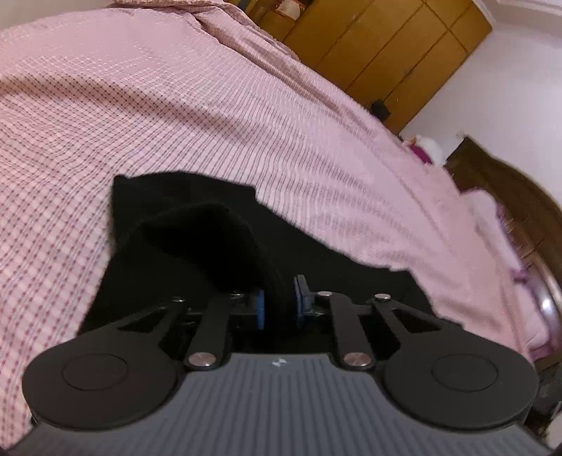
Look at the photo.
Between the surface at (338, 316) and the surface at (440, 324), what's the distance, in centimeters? ~3.6 centimeters.
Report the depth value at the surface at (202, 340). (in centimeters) ~6.8 centimeters.
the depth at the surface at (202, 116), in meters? ~0.311 meters.
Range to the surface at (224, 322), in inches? ~3.1 inches.
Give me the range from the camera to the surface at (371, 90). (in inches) ~104.2 inches.
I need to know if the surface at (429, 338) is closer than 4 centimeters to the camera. No.
